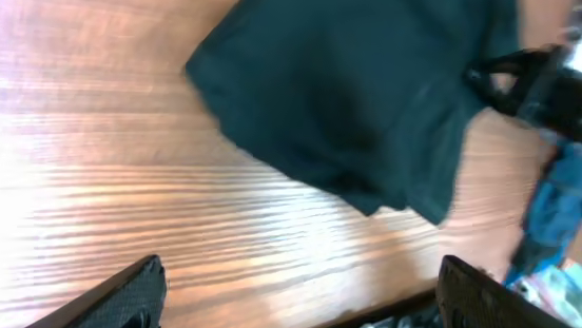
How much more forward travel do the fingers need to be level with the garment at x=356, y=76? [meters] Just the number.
0.230
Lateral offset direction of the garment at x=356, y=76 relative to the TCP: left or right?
right
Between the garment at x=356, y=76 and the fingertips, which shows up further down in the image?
the fingertips
